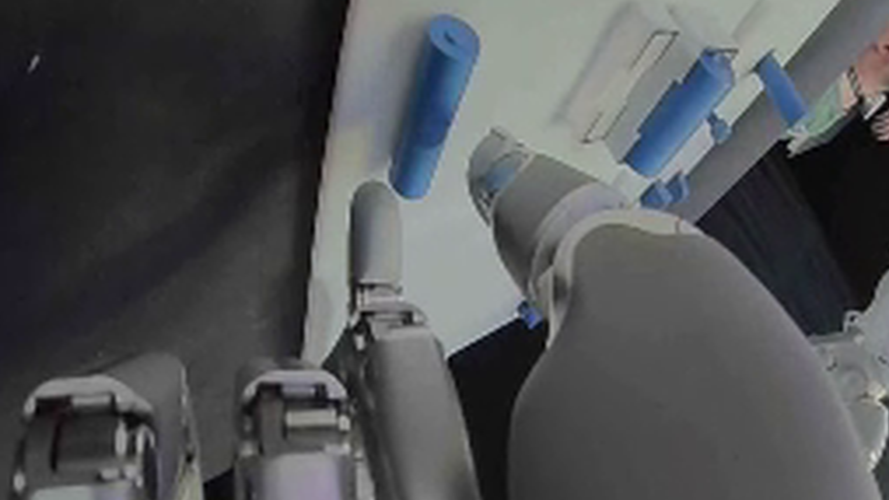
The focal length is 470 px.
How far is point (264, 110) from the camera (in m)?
0.12
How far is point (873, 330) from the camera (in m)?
0.31
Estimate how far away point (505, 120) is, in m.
0.17
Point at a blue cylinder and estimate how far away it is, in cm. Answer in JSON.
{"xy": [449, 43], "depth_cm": 11.0}
